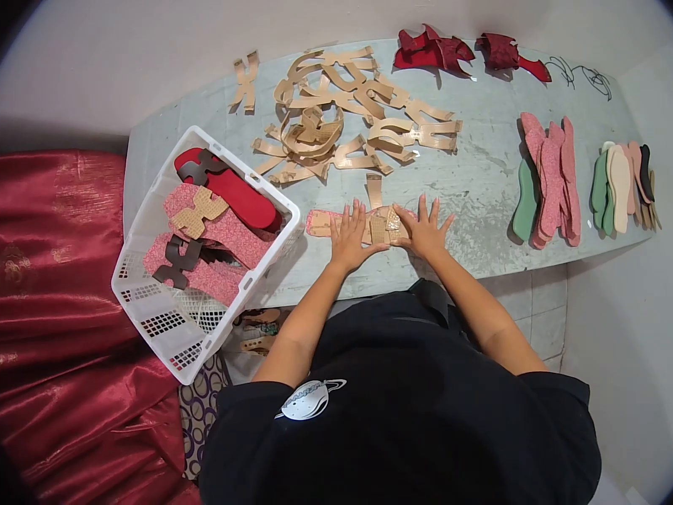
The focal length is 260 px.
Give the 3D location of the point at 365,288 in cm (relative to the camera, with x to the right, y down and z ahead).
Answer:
(6.3, 8.0, 56.5)

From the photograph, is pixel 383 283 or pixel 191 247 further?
pixel 383 283

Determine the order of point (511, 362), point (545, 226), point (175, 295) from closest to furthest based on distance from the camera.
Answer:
point (511, 362), point (545, 226), point (175, 295)

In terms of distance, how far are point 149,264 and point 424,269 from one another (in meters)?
0.581

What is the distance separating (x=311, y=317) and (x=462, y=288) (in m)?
0.240

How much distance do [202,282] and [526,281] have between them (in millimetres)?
1524

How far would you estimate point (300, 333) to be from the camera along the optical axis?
0.369m

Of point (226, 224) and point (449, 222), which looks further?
point (449, 222)

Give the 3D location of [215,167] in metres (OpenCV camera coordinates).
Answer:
(-0.239, -0.167, 0.451)

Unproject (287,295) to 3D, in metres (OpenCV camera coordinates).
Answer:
(-0.116, 0.102, 0.600)

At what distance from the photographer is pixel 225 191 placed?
17.75 inches

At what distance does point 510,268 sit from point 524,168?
25.5 cm

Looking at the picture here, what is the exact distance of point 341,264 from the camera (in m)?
0.508

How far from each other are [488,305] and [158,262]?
1.920ft

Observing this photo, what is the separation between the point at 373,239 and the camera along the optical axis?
549mm

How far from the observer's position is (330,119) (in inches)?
22.38

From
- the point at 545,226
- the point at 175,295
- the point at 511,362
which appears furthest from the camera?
the point at 175,295

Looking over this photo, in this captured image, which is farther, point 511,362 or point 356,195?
point 356,195

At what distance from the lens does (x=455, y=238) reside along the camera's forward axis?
0.541m

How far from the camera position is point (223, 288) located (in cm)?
51.7

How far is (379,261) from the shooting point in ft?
1.859

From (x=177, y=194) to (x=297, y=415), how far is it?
392 millimetres

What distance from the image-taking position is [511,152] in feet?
1.668
